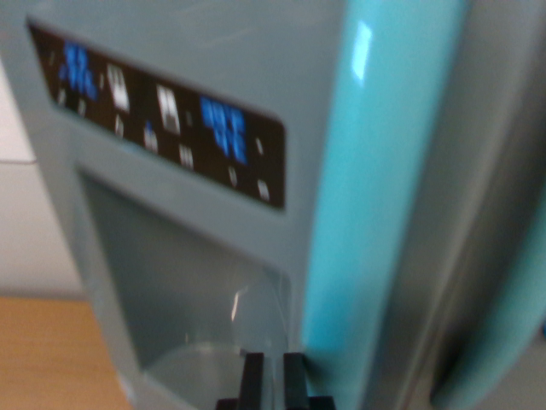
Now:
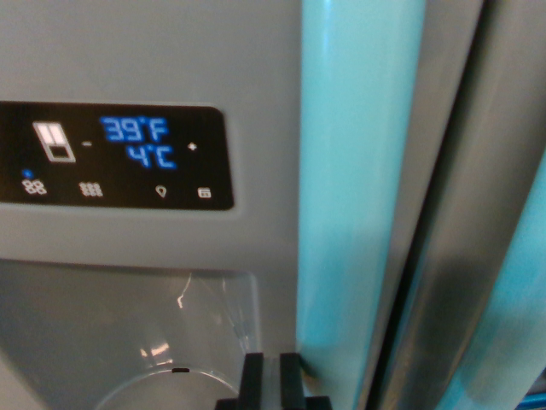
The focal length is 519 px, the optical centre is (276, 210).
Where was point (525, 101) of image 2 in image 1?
out of view
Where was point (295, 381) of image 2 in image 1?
on the gripper
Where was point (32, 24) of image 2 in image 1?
out of view
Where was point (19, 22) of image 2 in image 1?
out of view
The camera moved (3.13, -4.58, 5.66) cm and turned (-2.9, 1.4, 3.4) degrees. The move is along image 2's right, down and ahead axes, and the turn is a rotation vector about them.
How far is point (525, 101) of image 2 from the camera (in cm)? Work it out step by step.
Match in image 1: out of view, so can't triangulate
Depth ≈ 11.8 cm
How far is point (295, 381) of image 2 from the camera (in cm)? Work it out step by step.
Match in image 1: it moves with the camera, so can't triangulate
Depth ≈ 12.9 cm
